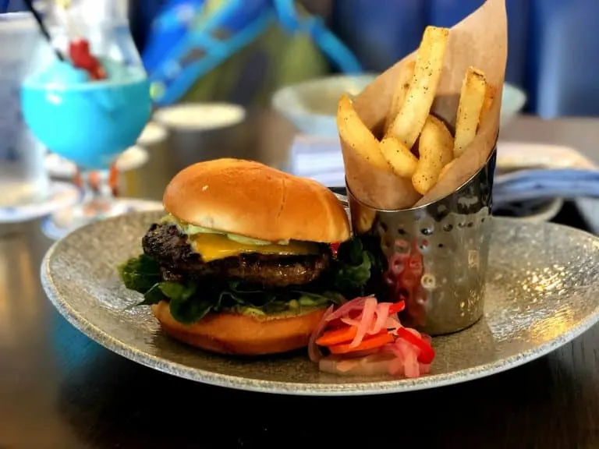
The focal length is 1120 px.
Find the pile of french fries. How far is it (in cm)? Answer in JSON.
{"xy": [416, 121], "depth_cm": 63.6}
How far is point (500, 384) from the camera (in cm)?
59.8
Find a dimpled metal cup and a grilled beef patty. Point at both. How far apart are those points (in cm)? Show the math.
Dimpled metal cup: pixel (434, 253), depth ~ 64.8 cm
Grilled beef patty: pixel (229, 266), depth ~ 62.3 cm
Gap in the image plane ~ 11.7 cm
Depth gap = 64.8 - 62.3 = 2.5 cm
Distance = sqrt(gap in the image plane**2 + depth gap**2) = sqrt(11.7**2 + 2.5**2) = 12.0 cm
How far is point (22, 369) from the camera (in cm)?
61.3
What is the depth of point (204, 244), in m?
0.628
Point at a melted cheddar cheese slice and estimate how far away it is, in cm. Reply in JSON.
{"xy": [237, 248], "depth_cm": 62.4}
